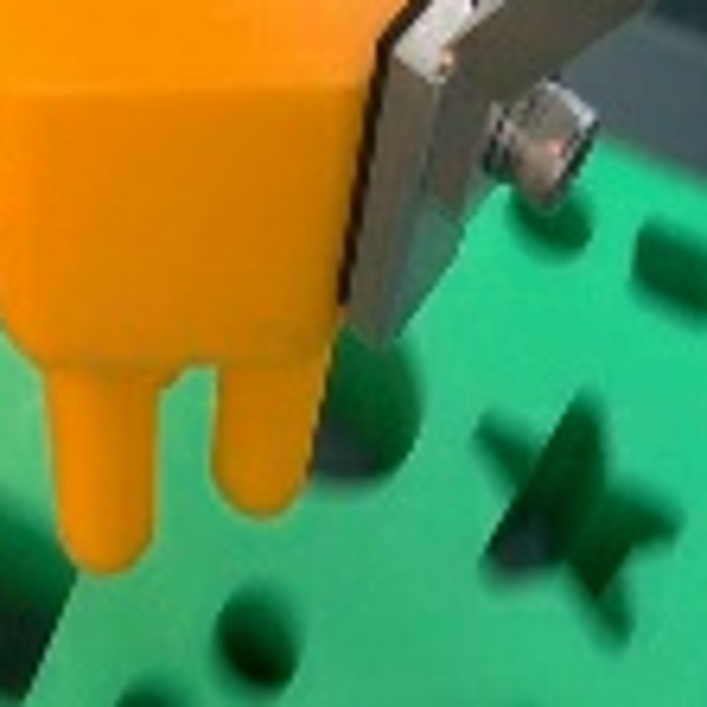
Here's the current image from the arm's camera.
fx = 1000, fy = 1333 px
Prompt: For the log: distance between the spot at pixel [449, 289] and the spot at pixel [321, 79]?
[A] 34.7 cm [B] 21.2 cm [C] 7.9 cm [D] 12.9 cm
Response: B

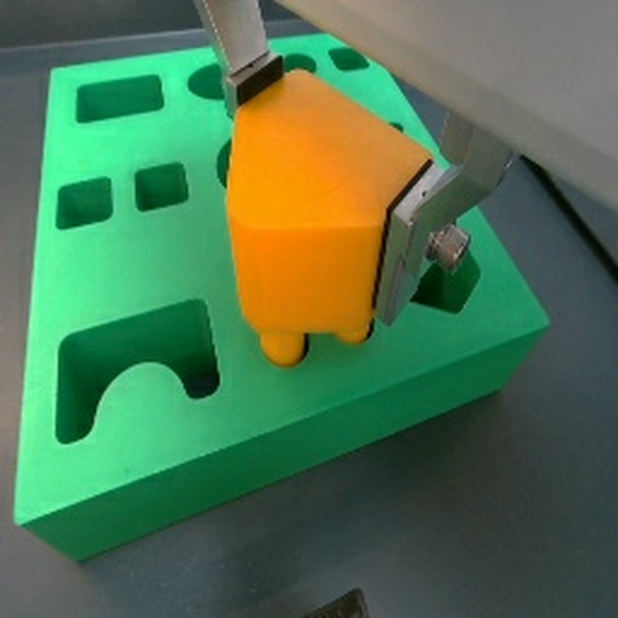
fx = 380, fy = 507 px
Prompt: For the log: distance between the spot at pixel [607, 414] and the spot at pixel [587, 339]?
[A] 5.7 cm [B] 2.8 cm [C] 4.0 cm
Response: C

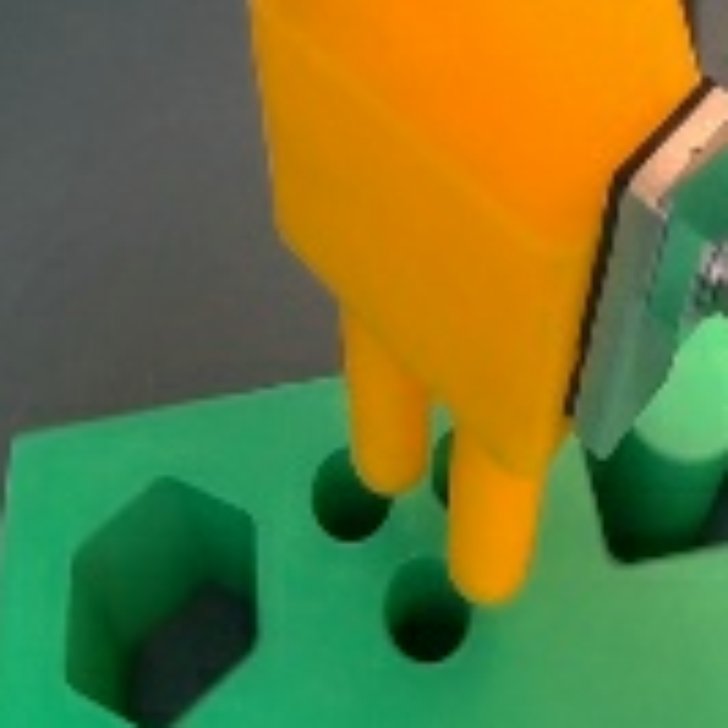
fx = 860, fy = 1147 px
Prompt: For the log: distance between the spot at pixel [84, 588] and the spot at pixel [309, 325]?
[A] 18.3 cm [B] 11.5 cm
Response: B

